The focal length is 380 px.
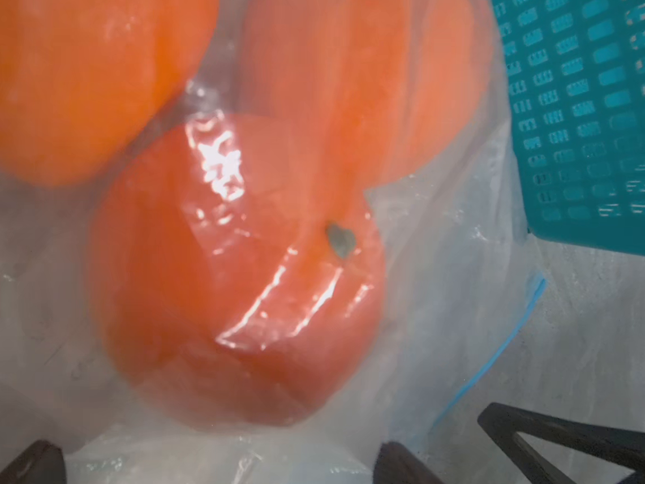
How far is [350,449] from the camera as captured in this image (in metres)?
0.177

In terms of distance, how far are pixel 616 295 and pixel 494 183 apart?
7.71 inches

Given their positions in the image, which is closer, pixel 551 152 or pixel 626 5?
pixel 626 5

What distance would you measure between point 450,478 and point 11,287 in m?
0.227

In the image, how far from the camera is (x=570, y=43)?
0.237 m

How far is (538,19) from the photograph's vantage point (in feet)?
0.796

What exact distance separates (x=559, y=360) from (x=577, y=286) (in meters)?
0.060

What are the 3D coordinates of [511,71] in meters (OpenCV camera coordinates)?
(0.109, -0.098, 0.266)

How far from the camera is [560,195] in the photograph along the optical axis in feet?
0.899

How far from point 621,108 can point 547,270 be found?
0.116 metres

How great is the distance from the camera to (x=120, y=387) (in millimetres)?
111

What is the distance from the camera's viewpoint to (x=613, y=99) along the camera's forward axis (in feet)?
0.770

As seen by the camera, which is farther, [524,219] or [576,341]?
[576,341]

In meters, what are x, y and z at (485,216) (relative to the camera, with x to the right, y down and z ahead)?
(0.093, -0.015, 0.265)

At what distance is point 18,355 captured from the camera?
0.299ft

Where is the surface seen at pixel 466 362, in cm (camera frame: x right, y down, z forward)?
(7.5, 6.2, 24.1)

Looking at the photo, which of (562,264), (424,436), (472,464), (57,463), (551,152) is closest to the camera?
(57,463)

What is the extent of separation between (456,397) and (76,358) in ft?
0.650

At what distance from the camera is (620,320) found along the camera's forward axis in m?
0.398

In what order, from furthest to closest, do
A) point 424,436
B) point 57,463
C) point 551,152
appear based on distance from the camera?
1. point 551,152
2. point 424,436
3. point 57,463

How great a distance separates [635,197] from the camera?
245 mm

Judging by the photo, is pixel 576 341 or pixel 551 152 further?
pixel 576 341

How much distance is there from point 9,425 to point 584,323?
0.379 metres
